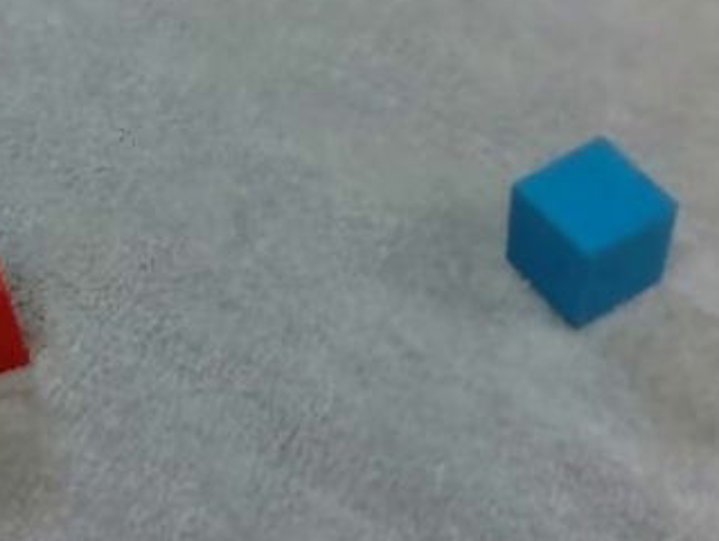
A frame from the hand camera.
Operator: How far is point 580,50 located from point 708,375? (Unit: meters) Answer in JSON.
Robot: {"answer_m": 0.166}
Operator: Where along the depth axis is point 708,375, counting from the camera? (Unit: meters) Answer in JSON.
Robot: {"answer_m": 0.460}
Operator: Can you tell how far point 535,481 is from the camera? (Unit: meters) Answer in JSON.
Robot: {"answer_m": 0.434}
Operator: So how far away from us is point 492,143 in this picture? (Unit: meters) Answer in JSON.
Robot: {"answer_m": 0.531}
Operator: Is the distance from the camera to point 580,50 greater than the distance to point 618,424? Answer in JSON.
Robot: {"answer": true}
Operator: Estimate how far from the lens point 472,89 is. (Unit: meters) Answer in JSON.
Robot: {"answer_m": 0.551}
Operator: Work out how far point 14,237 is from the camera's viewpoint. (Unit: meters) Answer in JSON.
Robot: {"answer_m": 0.500}
